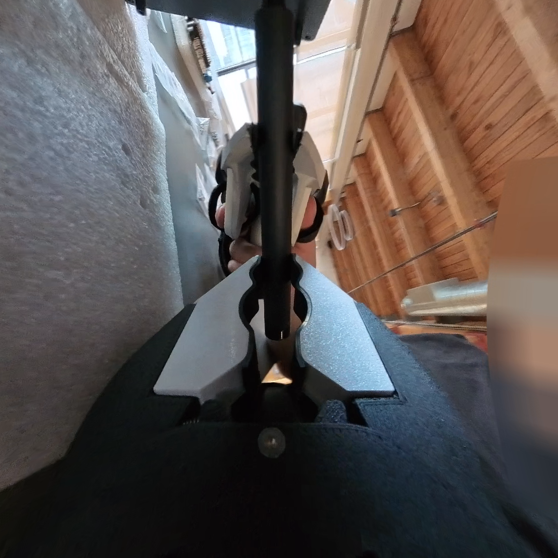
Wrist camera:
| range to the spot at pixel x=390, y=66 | 340.4 centimeters |
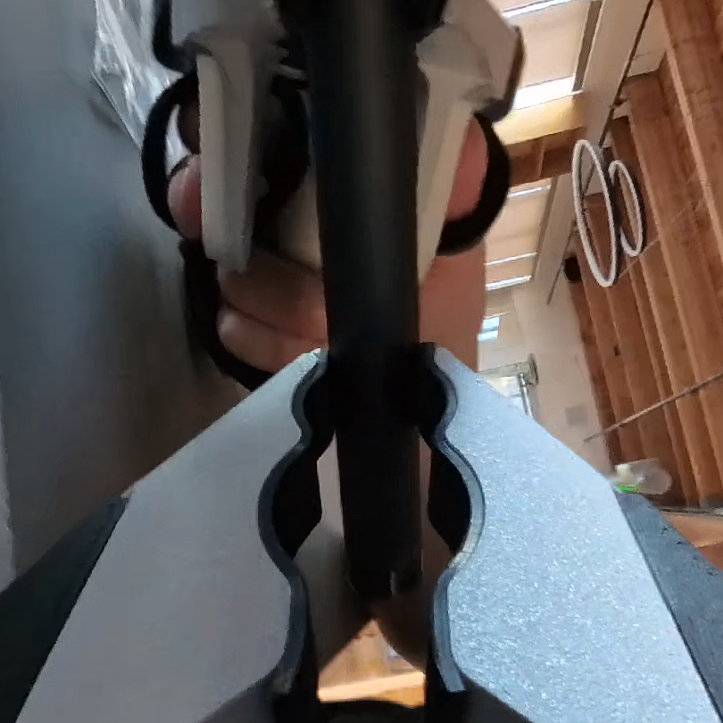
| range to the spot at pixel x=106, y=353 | 16.3 centimeters |
